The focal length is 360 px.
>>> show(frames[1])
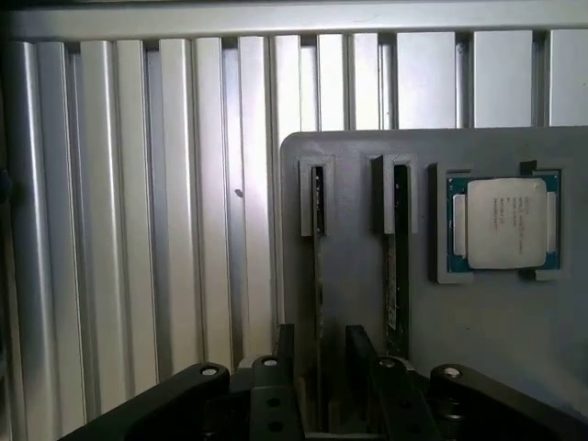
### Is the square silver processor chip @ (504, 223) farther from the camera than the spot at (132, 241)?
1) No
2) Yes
1

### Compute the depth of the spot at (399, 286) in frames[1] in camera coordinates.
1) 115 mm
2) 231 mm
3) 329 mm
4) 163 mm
4

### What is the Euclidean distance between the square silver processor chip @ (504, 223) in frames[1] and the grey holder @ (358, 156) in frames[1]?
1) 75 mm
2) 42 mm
1

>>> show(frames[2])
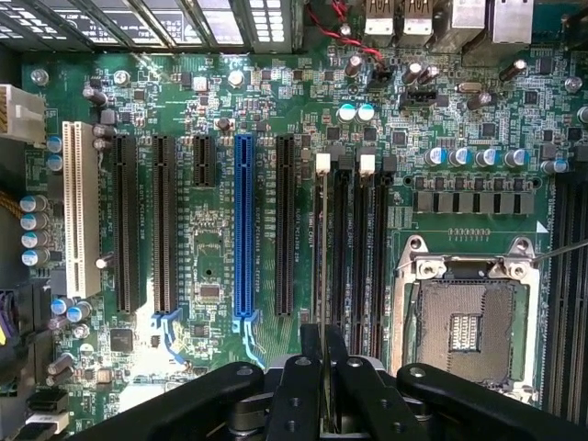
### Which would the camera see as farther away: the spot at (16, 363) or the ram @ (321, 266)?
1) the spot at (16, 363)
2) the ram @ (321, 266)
2

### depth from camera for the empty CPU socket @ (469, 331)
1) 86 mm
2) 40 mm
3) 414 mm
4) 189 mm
4

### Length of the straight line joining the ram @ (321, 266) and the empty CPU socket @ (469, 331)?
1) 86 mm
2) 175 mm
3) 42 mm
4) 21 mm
1

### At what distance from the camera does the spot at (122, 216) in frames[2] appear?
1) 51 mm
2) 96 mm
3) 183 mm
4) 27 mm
3

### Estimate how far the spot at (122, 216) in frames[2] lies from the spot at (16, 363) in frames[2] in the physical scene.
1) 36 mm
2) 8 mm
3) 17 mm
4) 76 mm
4

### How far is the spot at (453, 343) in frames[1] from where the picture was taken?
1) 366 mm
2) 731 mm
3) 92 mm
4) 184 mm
4

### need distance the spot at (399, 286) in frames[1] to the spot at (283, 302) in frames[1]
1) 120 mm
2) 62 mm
2

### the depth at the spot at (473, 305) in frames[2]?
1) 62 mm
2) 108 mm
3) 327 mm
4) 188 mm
4

